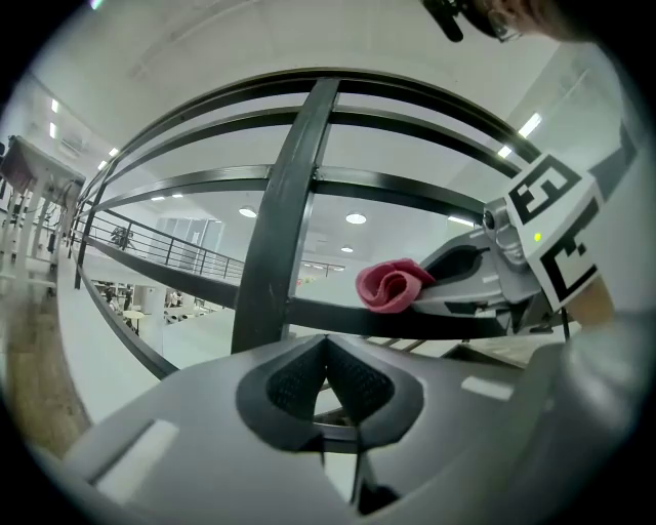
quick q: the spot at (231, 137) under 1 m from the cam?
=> No
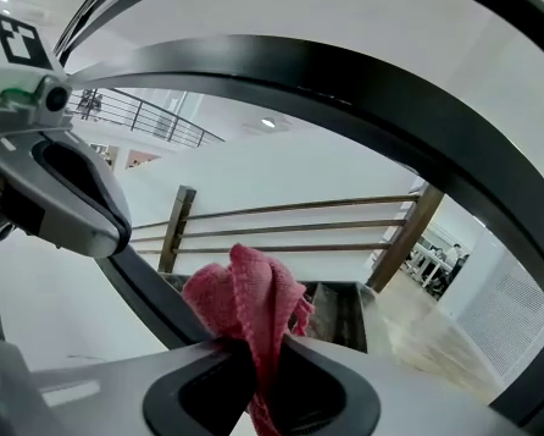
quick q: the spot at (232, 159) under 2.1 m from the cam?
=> Yes
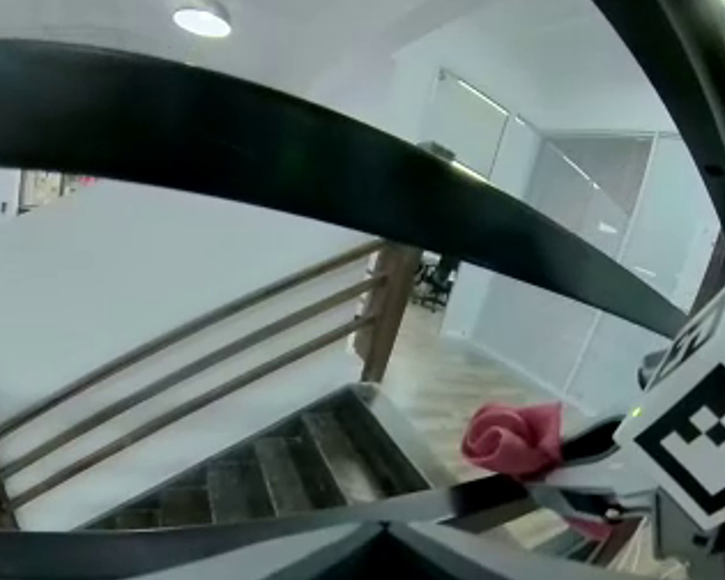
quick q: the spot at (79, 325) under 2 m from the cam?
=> Yes
